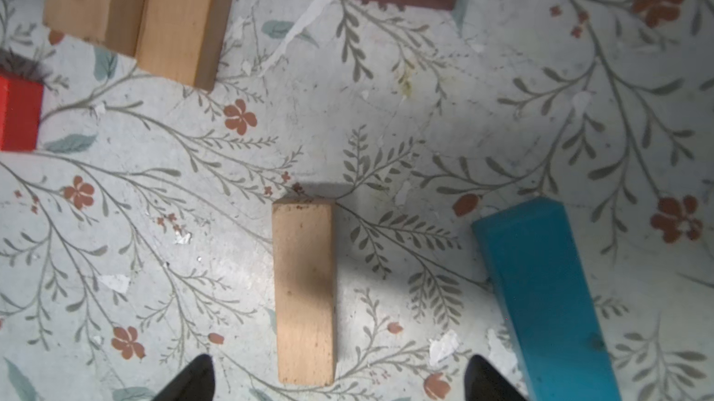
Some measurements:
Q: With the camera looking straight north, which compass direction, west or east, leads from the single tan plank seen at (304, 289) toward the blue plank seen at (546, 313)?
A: east
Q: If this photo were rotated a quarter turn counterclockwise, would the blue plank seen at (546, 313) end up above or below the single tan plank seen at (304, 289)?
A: above
